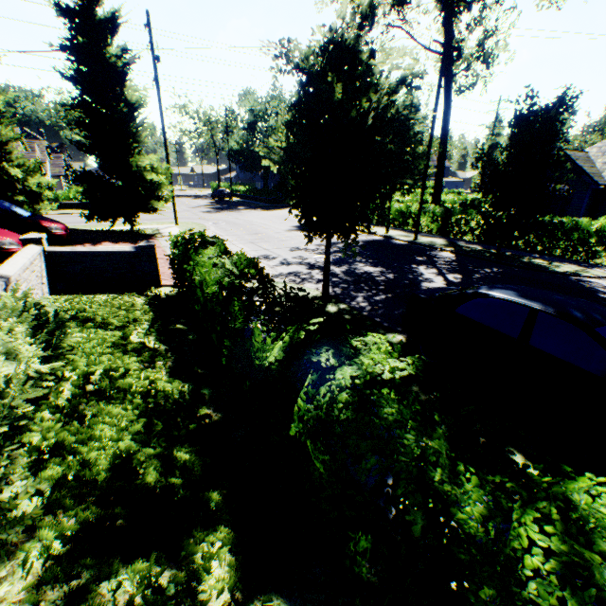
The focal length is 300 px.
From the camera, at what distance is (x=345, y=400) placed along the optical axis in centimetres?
224

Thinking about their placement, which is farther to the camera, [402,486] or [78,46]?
[78,46]

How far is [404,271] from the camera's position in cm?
1179

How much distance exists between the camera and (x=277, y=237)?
59.7 feet

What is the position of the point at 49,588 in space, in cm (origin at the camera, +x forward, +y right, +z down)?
(174, -145, 164)

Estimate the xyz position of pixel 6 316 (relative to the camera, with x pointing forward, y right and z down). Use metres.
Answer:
(3.38, -3.31, 0.15)

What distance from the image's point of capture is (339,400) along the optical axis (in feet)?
7.95

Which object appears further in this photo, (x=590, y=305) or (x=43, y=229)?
(x=43, y=229)

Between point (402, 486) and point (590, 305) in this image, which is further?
point (590, 305)

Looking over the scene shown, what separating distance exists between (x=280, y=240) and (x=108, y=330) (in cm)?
1276

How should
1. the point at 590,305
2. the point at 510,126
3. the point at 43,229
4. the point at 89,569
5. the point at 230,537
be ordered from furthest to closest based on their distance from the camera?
the point at 510,126 > the point at 43,229 > the point at 590,305 > the point at 230,537 > the point at 89,569

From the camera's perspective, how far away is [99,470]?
260 cm

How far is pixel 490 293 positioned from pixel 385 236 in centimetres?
1463

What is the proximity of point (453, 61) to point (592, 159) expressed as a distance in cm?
1179

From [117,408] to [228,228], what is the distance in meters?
19.0

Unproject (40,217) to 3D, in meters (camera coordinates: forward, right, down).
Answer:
(11.81, -10.24, -3.34)

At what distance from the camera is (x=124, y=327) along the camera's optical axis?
5.73 metres

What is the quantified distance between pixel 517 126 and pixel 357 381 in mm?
14608

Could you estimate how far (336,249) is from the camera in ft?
50.1

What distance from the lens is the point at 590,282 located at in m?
10.8

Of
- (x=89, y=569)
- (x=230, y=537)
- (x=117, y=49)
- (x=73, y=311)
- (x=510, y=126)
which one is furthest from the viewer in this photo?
(x=117, y=49)

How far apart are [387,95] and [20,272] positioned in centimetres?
784

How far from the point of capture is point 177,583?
6.32 feet
